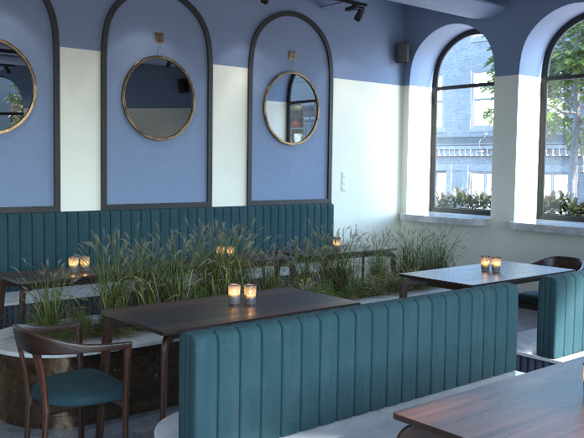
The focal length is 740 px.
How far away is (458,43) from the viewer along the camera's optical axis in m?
9.83

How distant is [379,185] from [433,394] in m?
6.08

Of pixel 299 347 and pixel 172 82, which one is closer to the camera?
pixel 299 347

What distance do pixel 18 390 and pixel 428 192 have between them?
22.7ft

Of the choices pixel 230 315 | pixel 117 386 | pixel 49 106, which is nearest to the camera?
pixel 117 386

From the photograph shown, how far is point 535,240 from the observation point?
28.0ft

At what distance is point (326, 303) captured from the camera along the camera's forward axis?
15.2ft

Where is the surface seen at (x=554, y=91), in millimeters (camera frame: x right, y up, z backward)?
(3074, 1493, -8847)

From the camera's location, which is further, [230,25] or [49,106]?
[230,25]

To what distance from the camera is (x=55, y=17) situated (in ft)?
22.0

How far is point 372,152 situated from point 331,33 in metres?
1.60

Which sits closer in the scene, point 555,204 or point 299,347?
point 299,347

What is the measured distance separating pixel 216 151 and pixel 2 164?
2.33 meters

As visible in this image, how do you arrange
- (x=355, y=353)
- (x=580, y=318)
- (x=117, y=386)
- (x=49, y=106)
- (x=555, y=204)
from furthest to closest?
(x=555, y=204), (x=49, y=106), (x=580, y=318), (x=117, y=386), (x=355, y=353)

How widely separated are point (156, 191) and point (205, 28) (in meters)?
1.80

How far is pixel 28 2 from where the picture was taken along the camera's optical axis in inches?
259

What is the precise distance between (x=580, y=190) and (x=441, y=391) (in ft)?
18.1

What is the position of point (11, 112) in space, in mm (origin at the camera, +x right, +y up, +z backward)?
(-2500, 945, -6525)

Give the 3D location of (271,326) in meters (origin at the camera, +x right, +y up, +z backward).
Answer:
(-0.09, -0.45, -3.11)

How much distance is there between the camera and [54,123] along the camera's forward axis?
22.3 feet

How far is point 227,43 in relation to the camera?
8028 mm

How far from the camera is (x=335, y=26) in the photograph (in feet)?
29.7

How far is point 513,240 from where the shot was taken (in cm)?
876
